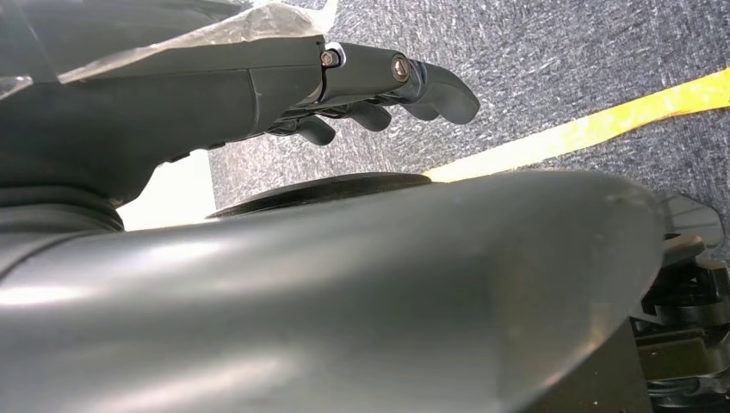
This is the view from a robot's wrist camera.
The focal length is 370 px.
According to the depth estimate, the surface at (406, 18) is 82.4 cm from the camera.
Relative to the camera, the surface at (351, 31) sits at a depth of 94.3 cm.
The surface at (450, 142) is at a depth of 77.1 cm.
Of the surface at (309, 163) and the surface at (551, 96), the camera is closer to the surface at (551, 96).
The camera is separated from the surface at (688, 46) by 49.2 cm.
